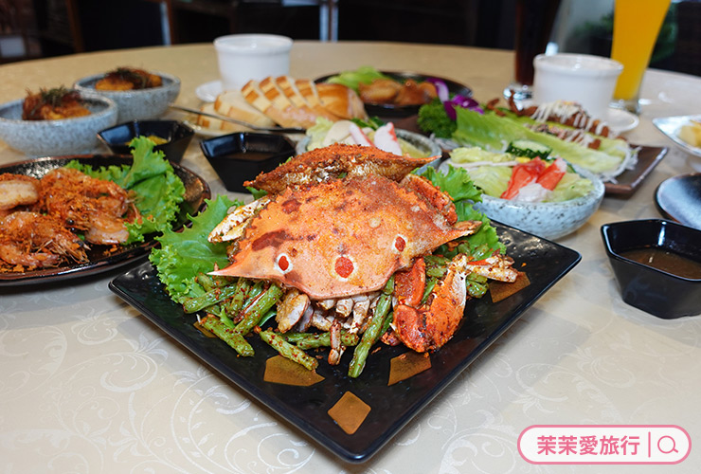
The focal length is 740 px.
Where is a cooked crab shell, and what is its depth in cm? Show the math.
Location: (340, 237)
Endpoints: (213, 273), (478, 222)
Size in pixels = √((478 - 213)² + (273 - 222)²) = 270 px
Actual size ≈ 19.1 cm
Distance = focal length × actual size / size in pixels = 740 × 19.1 / 270 = 52.3 cm
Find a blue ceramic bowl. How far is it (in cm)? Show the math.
Location: (136, 98)
Endpoints: (73, 85), (174, 100)
Size in pixels = √((174 - 73)² + (100 - 85)²) = 102 px
Actual size ≈ 12.3 cm
Distance = focal length × actual size / size in pixels = 740 × 12.3 / 102 = 89.2 cm
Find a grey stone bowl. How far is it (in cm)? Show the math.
Location: (546, 211)
Endpoints: (477, 209), (597, 208)
Size in pixels = √((597 - 477)² + (209 - 208)²) = 120 px
Actual size ≈ 10.4 cm
Distance = focal length × actual size / size in pixels = 740 × 10.4 / 120 = 64.1 cm
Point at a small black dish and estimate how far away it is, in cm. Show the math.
Location: (405, 109)
Endpoints: (314, 81), (470, 88)
Size in pixels = √((470 - 314)² + (88 - 81)²) = 156 px
Actual size ≈ 20.1 cm
Distance = focal length × actual size / size in pixels = 740 × 20.1 / 156 = 95.3 cm
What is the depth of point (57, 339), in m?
0.55
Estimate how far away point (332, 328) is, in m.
0.51
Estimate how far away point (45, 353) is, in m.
0.54
